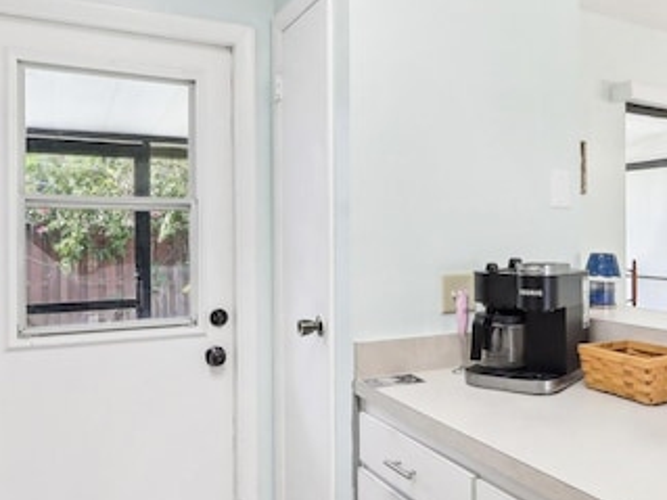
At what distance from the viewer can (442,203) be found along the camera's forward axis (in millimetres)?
1910

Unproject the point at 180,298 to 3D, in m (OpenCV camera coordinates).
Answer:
(-0.50, 0.17, 2.42)

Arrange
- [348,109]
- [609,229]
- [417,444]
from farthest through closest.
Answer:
[609,229], [348,109], [417,444]

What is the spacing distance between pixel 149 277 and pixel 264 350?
0.46 m

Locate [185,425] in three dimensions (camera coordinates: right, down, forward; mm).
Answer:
(-486, 604, 2396)

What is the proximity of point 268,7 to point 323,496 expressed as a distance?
1675 mm

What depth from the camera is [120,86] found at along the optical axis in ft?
7.76

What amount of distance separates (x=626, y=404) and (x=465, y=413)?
0.39 m

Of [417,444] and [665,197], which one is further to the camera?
[665,197]

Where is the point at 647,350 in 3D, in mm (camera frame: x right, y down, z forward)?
(823, 265, 1600)

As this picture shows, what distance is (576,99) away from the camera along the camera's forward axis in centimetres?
207

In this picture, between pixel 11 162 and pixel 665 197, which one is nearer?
pixel 11 162

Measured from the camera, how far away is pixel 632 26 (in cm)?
317

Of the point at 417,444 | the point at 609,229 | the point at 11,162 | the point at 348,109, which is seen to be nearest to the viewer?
the point at 417,444

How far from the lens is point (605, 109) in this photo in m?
3.09

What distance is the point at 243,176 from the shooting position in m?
2.40

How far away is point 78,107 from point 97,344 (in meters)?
0.76

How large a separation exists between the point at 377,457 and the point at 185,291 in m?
1.01

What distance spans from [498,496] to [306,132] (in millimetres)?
1297

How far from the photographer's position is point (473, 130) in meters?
1.94

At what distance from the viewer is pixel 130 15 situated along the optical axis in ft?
7.51

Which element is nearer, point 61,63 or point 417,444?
point 417,444

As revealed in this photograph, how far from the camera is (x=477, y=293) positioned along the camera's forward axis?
1766mm
